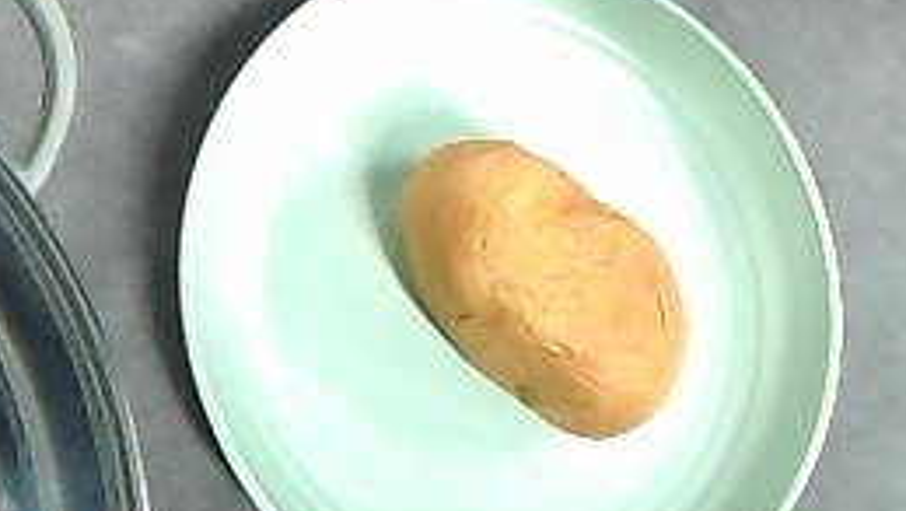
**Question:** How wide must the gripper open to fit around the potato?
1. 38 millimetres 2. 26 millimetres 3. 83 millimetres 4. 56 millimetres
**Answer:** 4. 56 millimetres

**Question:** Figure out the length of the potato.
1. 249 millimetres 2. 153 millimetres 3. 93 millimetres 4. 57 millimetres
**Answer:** 3. 93 millimetres

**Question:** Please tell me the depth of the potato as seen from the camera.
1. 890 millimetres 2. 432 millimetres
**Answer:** 2. 432 millimetres

